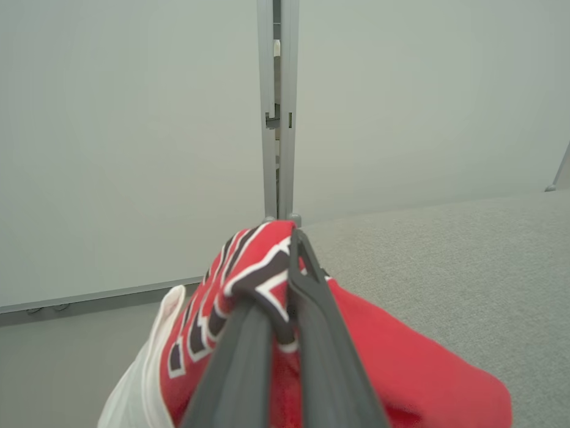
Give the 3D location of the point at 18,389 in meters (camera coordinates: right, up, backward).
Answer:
(-0.563, -0.372, -0.593)

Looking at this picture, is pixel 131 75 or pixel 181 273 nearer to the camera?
pixel 131 75

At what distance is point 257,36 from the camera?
2.011 ft

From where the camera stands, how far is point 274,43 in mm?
635

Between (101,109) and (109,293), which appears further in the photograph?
(109,293)

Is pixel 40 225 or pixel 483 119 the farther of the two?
pixel 483 119

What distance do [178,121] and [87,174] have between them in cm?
22.9

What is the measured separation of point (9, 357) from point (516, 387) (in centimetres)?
95.5

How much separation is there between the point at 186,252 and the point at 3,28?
1.864 feet

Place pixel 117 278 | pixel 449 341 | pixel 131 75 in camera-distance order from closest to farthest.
pixel 449 341
pixel 131 75
pixel 117 278

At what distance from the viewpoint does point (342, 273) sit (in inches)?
15.70

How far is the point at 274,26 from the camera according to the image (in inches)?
24.40

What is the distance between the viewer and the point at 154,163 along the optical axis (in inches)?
26.02

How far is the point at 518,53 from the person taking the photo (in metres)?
0.777

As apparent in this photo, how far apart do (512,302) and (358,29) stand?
0.601 meters

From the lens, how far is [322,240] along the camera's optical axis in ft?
1.560

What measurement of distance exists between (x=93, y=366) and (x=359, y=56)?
92.2 centimetres

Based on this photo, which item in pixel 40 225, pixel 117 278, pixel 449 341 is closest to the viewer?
pixel 449 341

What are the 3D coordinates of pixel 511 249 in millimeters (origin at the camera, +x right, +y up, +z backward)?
(321, -50, -429)

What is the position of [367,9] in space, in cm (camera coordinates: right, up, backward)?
(17.7, 44.0, -63.9)

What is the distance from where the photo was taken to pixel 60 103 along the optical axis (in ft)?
1.843

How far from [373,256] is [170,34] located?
554 mm

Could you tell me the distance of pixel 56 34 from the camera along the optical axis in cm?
51.1
